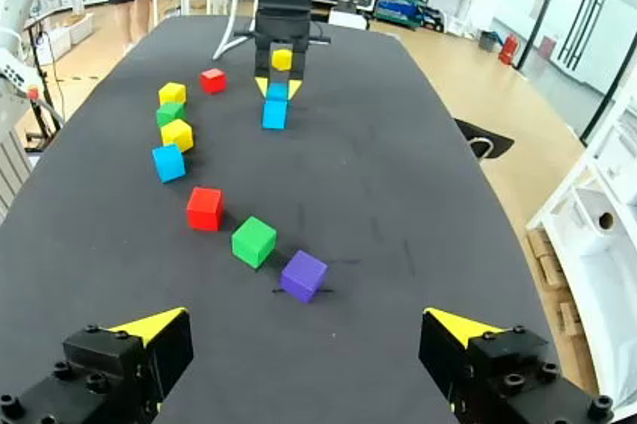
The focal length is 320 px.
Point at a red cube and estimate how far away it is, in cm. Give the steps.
Location: (206, 205)
Endpoints: (203, 229), (207, 188)
Size in pixels = sqrt((207 - 203)**2 + (229 - 188)**2) = 41 px
Actual size ~ 4.1 cm
Distance from the camera = focal length * actual size / size in pixels = 320 * 4.1 / 41 = 32.0 cm
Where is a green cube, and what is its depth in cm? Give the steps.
Location: (252, 242)
Endpoints: (241, 258), (266, 223)
Size in pixels = sqrt((266 - 241)**2 + (258 - 223)**2) = 43 px
Actual size ~ 3.9 cm
Distance from the camera = focal length * actual size / size in pixels = 320 * 3.9 / 43 = 29.0 cm
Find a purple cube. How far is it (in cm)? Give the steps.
Location: (302, 276)
Endpoints: (291, 293), (315, 258)
Size in pixels = sqrt((315 - 291)**2 + (293 - 258)**2) = 42 px
Actual size ~ 3.7 cm
Distance from the camera = focal length * actual size / size in pixels = 320 * 3.7 / 42 = 28.2 cm
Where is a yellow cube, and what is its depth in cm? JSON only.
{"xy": [175, 133], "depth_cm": 36.2}
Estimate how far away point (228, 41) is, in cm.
63.1
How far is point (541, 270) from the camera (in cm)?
128.9
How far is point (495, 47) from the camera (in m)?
3.71
